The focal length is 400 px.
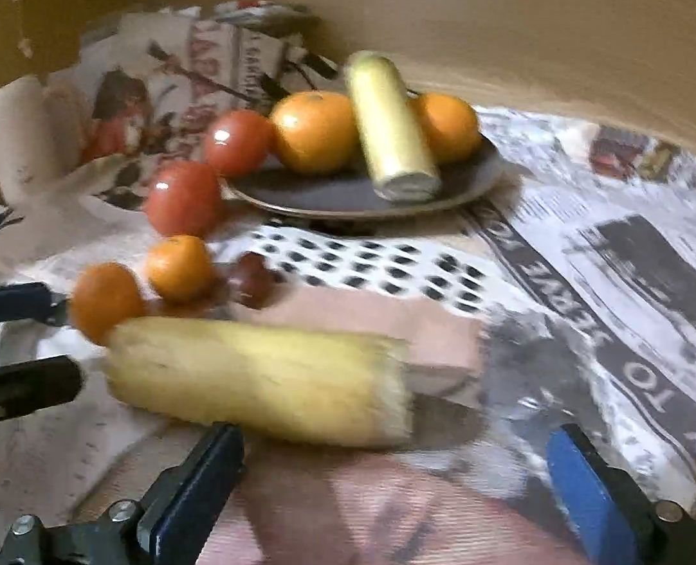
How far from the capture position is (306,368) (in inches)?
4.21

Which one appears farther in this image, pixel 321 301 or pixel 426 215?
pixel 426 215

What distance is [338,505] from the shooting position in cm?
10.2

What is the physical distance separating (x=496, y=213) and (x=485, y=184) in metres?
0.023

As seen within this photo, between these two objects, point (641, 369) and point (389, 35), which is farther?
point (389, 35)

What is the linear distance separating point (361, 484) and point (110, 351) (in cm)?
9.7

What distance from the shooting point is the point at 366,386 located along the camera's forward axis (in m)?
0.104

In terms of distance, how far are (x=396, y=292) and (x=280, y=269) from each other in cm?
6.1

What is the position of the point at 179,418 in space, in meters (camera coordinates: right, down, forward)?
(-0.063, 0.047, 0.129)

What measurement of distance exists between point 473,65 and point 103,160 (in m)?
0.393

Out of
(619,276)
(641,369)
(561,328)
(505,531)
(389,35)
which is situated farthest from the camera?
(389,35)

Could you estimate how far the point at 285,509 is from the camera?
10.1 cm

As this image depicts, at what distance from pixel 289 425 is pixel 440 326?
80 mm

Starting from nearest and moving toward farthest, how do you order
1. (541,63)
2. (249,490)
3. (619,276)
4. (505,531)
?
(505,531) < (249,490) < (619,276) < (541,63)

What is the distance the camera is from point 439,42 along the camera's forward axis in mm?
361

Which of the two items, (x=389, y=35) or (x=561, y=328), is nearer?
(x=561, y=328)

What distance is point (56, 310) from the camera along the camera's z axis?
6.95 inches

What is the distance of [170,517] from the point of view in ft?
0.214

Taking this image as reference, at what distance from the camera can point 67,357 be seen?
12.1 cm

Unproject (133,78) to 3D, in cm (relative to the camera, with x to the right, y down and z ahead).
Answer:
(-24.1, -22.8, 35.0)

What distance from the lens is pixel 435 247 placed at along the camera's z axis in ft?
0.673

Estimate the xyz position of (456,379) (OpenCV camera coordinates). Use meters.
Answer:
(0.039, 0.035, 0.139)

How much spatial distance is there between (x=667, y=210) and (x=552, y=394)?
257 millimetres
